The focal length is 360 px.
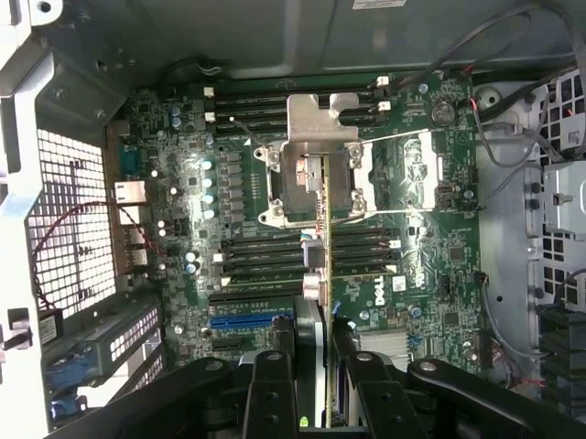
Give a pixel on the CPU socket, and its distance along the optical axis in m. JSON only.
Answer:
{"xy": [285, 173], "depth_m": 0.309}

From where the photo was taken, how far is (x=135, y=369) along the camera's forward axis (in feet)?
0.843

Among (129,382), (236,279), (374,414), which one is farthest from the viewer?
(236,279)

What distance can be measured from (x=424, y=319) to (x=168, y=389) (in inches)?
11.03

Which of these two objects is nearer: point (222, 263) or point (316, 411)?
point (316, 411)

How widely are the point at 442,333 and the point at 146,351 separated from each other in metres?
0.253

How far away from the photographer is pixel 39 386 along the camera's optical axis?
166 millimetres

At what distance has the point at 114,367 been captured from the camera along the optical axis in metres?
0.225

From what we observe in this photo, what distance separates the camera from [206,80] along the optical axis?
305mm

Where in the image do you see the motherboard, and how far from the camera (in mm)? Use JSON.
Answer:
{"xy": [184, 182], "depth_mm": 311}

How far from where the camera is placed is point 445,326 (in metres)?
0.322

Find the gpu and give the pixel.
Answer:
[320,228]

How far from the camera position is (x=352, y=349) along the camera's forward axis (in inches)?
4.76

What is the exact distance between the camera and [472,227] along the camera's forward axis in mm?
319

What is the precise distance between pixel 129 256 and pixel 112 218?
0.039 metres

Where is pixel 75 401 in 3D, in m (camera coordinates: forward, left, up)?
(0.206, 0.125, -0.102)

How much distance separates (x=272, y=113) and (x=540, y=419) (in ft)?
0.909

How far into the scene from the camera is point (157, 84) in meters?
0.304

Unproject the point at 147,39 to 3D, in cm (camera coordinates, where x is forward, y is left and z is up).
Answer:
(23.1, 9.3, 11.9)
